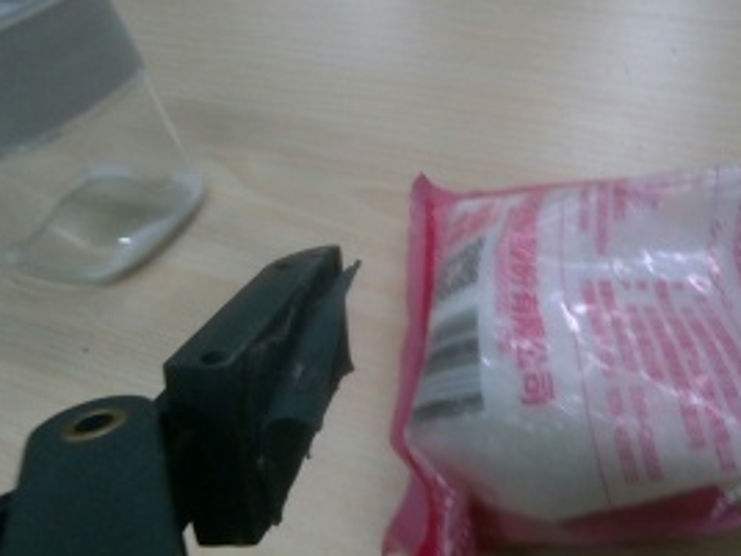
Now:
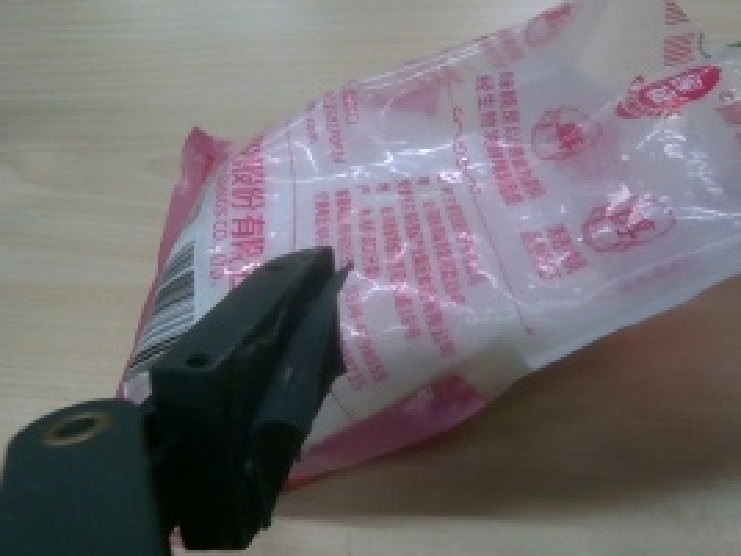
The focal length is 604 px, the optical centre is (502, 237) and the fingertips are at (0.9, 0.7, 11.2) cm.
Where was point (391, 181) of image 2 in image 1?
[648, 280]
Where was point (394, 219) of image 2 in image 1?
[659, 322]
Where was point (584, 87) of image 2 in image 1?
out of view
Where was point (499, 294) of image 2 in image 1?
out of view
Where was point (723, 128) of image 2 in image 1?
out of view
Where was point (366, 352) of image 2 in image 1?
[647, 452]
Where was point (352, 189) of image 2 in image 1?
[614, 282]
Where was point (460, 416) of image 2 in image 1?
[716, 528]
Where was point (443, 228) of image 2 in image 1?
[712, 342]
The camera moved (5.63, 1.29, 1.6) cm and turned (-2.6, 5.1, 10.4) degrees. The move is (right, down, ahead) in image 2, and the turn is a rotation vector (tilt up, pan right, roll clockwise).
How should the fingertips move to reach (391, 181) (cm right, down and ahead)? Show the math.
In image 1: (648, 280)
Lens distortion: small
With the camera's turn undone = (648, 280) rotated by (2.6, -5.1, -10.4) degrees = (595, 230)
Parallax in x = 595 - 391 = 204 px
Pixels from centre = 595 - 502 = 93 px
Depth = (focal length * move right - pixels from centre * move ahead) / parallax = (604 * 5.63 - 93 * 1.6) / 204 = (3400.52 - 148.8) / 204 = 3251.72 / 204 = 15.9 cm
Right of the camera = (x - centre x) * depth / focal length = (391 - 502) * 15.9 / 604 = -2.9 cm
Down from the camera = (y - centre y) * depth / focal length = (181 - 237) * 15.9 / 604 = -1.5 cm
Offset = (right, down, depth) - fingertips = (-2.9, -1.5, 15.9) - (0.9, 0.7, 11.2) = (-3.8, -2.2, 4.7) cm
Would closing now pinch that exact spot? no
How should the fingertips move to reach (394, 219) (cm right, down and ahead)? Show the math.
In image 1: (659, 322)
Lens distortion: small
With the camera's turn undone = (659, 322) rotated by (2.6, -5.1, -10.4) degrees = (612, 269)
Parallax in x = 612 - 394 = 218 px
Pixels from centre = 612 - 502 = 110 px
Depth = (focal length * move right - pixels from centre * move ahead) / parallax = (604 * 5.63 - 110 * 1.6) / 218 = (3400.52 - 176) / 218 = 3224.52 / 218 = 14.8 cm
Right of the camera = (x - centre x) * depth / focal length = (394 - 502) * 14.8 / 604 = -2.6 cm
Down from the camera = (y - centre y) * depth / focal length = (219 - 237) * 14.8 / 604 = -0.4 cm
Offset = (right, down, depth) - fingertips = (-2.6, -0.4, 14.8) - (0.9, 0.7, 11.2) = (-3.5, -1.1, 3.6) cm
Would closing now pinch that exact spot? no
